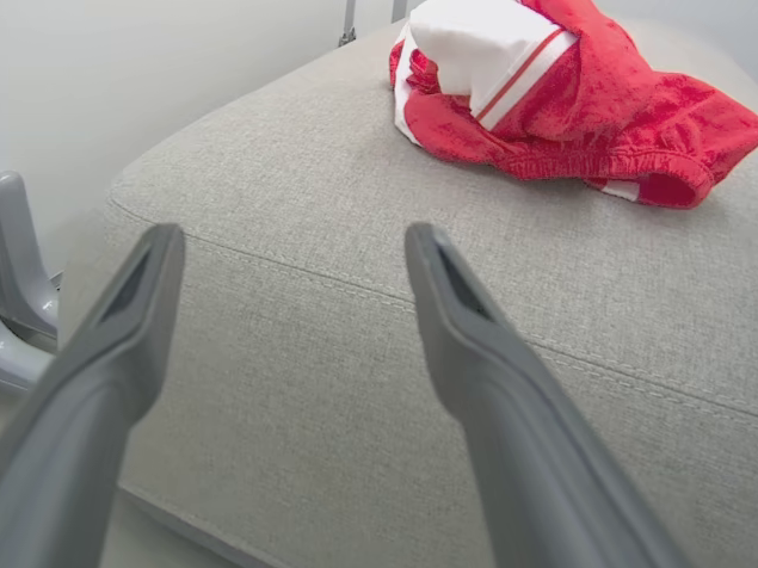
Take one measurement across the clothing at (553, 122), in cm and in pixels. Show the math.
Physical size ~ 10.1 cm
Endpoints: (513, 176), (623, 29)
Apparent size = sqrt((623 - 513)**2 + (176 - 29)**2) = 184 px
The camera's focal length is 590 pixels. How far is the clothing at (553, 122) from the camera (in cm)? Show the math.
Distance = focal length * physical size / apparent size = 590 * 10.1 / 184 = 32.4 cm
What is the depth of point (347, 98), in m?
0.490
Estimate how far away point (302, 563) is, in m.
0.364
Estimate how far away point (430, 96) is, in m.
0.405
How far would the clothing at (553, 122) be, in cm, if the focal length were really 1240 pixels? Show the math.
Distance = focal length * physical size / apparent size = 1240 * 10.1 / 184 = 68.1 cm
